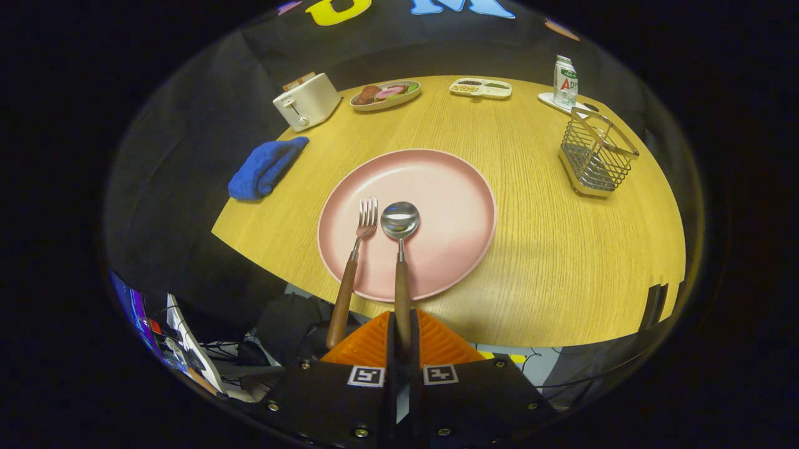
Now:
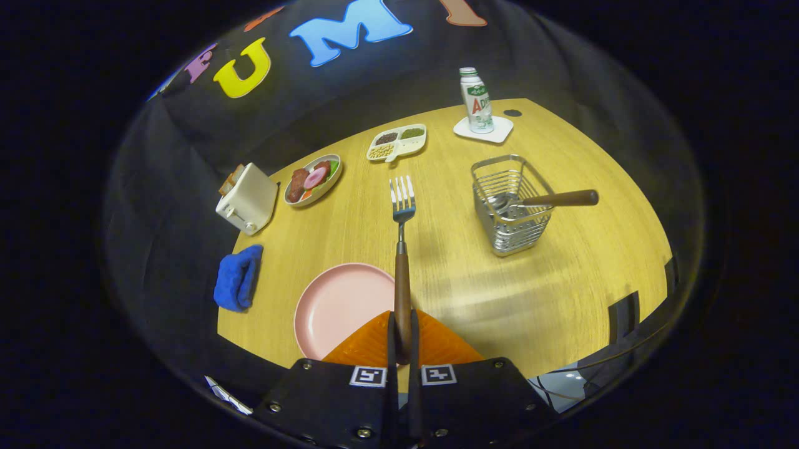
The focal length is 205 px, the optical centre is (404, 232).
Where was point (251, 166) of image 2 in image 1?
[323, 75]
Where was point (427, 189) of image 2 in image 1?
[511, 125]
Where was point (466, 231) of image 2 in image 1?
[548, 164]
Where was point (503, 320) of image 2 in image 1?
[576, 253]
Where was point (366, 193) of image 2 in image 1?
[445, 113]
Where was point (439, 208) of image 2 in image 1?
[523, 140]
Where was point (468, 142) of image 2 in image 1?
[550, 108]
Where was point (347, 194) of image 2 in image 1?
[423, 110]
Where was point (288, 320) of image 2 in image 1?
[308, 211]
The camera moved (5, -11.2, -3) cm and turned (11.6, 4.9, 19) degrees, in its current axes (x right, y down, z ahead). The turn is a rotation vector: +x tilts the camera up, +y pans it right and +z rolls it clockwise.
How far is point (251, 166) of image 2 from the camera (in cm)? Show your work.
Match in image 1: (323, 75)
Lens distortion: too large to triangulate
Estimated depth ≈ 48.1 cm
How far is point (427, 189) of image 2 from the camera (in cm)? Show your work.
Match in image 1: (511, 125)
Lens distortion: too large to triangulate
Estimated depth ≈ 35.3 cm
